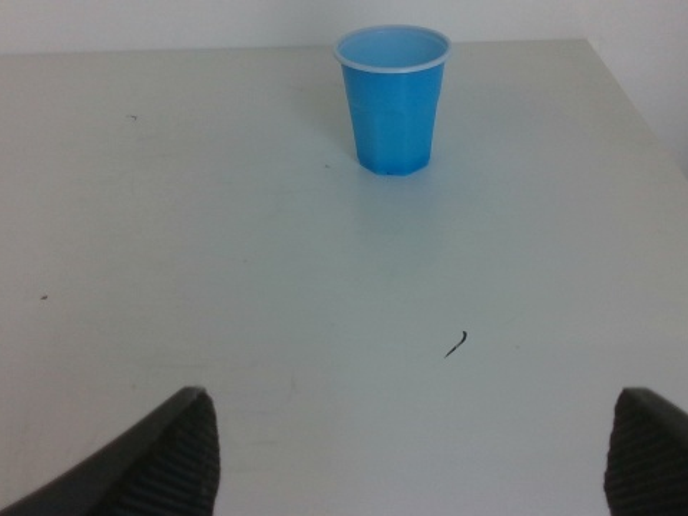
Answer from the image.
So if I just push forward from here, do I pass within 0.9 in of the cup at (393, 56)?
Nope.
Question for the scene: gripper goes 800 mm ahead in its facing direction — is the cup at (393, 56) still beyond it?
Nope.
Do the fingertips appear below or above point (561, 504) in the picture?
Above.
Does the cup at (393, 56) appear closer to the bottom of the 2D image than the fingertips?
Nope.
